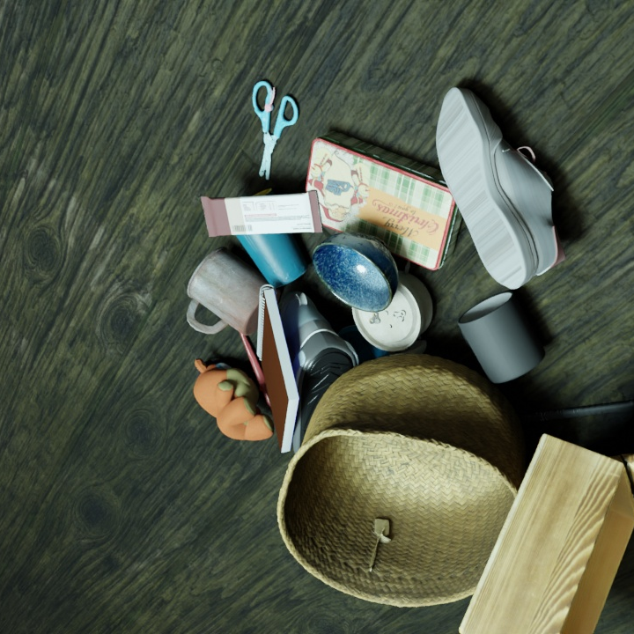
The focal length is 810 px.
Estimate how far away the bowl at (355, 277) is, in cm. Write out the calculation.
Edges: (315, 270), (397, 270)
Actual size across the view ≈ 10.2 cm
Size in pixels = 397 − 315 = 82 px
Depth = focal length × actual size ÷ size in pixels = 810 × 10.2 ÷ 82 = 100.8 cm
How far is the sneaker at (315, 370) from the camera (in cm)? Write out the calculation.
Edges: (286, 295), (298, 449)
Actual size across the view ≈ 22.5 cm
Size in pixels = √((298 − 286)² + (449 − 295)²) = 154 px
Depth = focal length × actual size ÷ size in pixels = 810 × 22.5 ÷ 154 = 118.3 cm
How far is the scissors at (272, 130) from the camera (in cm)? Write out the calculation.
Edges: (259, 80), (268, 179)
Actual size across the view ≈ 13.1 cm
Size in pixels = √((268 − 259)² + (179 − 80)²) = 99 px
Depth = focal length × actual size ÷ size in pixels = 810 × 13.1 ÷ 99 = 107.2 cm
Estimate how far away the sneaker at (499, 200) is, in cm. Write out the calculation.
Edges: (454, 86), (539, 274)
Actual size across the view ≈ 23.2 cm
Size in pixels = √((539 − 454)² + (274 − 86)²) = 206 px
Depth = focal length × actual size ÷ size in pixels = 810 × 23.2 ÷ 206 = 91.2 cm
